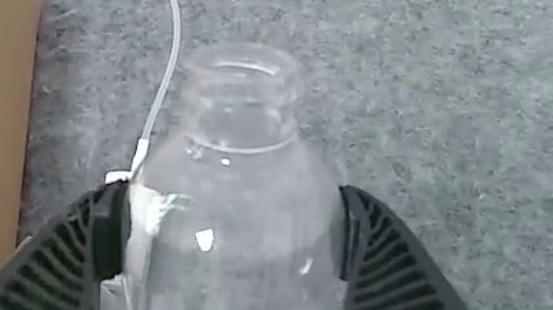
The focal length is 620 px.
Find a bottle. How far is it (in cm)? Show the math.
Position in the image: (235, 246)
Endpoints: (129, 237), (340, 237)
Size in pixels = 340 - 129 = 211 px
Real size ~ 4.4 cm
Distance = focal length * real size / size in pixels = 620 * 4.4 / 211 = 12.9 cm
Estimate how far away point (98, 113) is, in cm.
27.8
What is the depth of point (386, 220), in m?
0.119
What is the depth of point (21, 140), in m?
0.264
